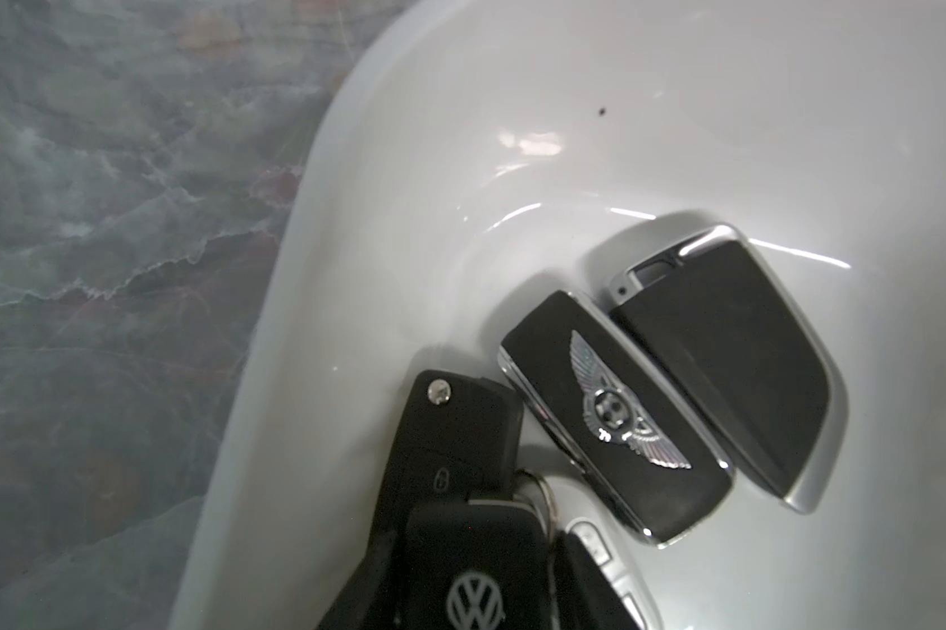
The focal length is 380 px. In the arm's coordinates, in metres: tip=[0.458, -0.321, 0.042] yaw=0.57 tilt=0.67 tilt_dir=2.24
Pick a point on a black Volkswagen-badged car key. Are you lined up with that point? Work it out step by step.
Black Volkswagen-badged car key: at (473, 600)
Going straight down, the gripper lands at: (482, 551)
Gap right in the image: about -0.001 m
Gap up in the image: about -0.003 m
Image right, in the arm's axes = (cos(yaw), sin(yaw)) = (cos(0.57), sin(0.57)) = (0.842, 0.540)
Image up, in the arm's axes = (-sin(yaw), cos(yaw)) = (-0.540, 0.842)
Move = gap right * image right + gap up * image up = -0.001 * (0.842, 0.540) + (-0.003) * (-0.540, 0.842) = (0.001, -0.003) m
Goal = tip + move = (0.458, -0.321) + (0.001, -0.003) = (0.459, -0.324) m
Length of the move = sqrt(0.001^2 + (-0.003)^2) = 0.003 m
Lined up (within 0.02 m)? 0.003 < 0.02, so yes
